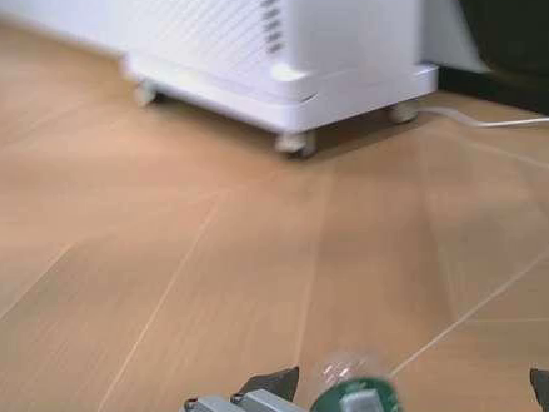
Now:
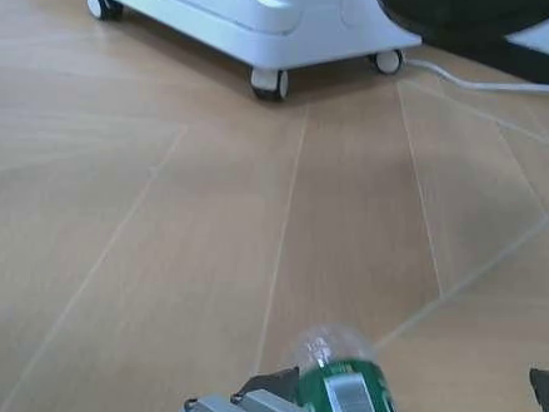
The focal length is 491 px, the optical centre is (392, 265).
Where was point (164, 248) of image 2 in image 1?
[209, 298]
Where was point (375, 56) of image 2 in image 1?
[394, 108]
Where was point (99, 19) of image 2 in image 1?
[149, 105]
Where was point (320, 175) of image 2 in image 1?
[344, 222]
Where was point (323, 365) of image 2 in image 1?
[341, 383]
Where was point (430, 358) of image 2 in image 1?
[446, 378]
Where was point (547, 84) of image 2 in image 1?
out of view
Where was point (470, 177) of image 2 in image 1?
[484, 210]
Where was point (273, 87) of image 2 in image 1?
[297, 148]
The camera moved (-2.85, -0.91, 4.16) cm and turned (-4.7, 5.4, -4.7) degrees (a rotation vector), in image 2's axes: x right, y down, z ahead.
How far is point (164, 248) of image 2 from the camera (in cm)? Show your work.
In image 1: (209, 298)
Lens distortion: small
Without the rotation = (209, 298) rotated by (4.7, -5.4, 4.7) degrees = (154, 241)
Parallax in x = 154 - 164 = -10 px
Pixels from centre = 154 - 392 = -238 px
Depth = (focal length · move right - pixels from centre · move ahead) / parallax = (491 · (-2.85) - (-238) · 4.16) / (-10) = (-1399.35 - (-990.08)) / (-10) = -409.27 / (-10) = 40.9 cm
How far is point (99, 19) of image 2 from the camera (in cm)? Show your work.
In image 1: (149, 105)
Lens distortion: small
Without the rotation = (149, 105) rotated by (4.7, -5.4, 4.7) degrees = (96, 26)
Parallax in y = 26 - 19 = 7 px, too small to triangulate
Estimated depth ≈ 89.1 cm
